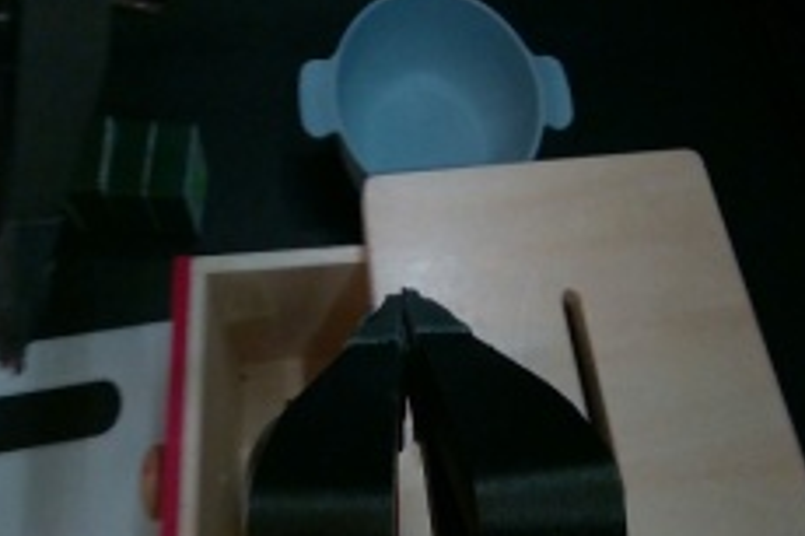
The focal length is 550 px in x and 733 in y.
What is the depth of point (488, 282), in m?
0.195
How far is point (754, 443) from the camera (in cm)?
18.8
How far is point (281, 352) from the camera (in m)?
0.268
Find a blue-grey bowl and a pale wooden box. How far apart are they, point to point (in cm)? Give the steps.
Blue-grey bowl: pixel (446, 82), depth ≈ 35.4 cm
Pale wooden box: pixel (614, 334), depth ≈ 19.4 cm
Offset in the image plane ≈ 11.2 cm
Depth offset = 35.4 − 19.4 = 16.0 cm
Total distance = √(offset in the image plane² + depth offset²) = √(11.2² + 16.0²) = 19.5 cm
